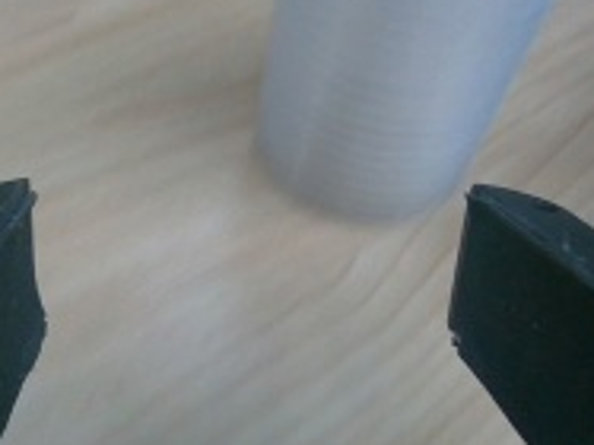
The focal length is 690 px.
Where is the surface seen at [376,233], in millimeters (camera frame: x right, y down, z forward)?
(24, 3, 221)

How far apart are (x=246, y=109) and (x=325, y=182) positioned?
54mm

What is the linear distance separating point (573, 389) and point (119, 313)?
5.20 inches

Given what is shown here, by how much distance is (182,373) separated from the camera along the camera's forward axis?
0.180 metres

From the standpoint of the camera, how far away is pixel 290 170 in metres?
0.215

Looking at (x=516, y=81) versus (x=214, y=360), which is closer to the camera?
(x=214, y=360)

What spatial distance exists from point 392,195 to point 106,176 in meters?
0.090

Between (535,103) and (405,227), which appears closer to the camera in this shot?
(405,227)

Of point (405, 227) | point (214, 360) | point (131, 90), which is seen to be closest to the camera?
point (214, 360)

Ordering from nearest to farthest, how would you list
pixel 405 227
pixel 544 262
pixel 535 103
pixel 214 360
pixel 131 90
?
pixel 544 262 < pixel 214 360 < pixel 405 227 < pixel 131 90 < pixel 535 103

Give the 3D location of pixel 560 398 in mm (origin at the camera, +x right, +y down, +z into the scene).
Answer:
(30, 20, 86)

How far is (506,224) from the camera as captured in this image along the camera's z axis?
0.315 ft

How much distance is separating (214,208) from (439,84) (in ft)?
0.257

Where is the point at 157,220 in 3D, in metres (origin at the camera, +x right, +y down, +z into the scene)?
(-0.044, 0.000, 0.211)

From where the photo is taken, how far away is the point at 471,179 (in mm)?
243

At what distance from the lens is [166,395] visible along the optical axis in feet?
0.577

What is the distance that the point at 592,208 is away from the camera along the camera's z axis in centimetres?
24.3

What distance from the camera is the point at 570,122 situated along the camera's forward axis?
0.270m

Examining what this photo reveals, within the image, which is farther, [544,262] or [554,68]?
[554,68]

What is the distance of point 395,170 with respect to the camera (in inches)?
7.97

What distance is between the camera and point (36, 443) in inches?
6.37

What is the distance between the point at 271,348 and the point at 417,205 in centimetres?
6.7
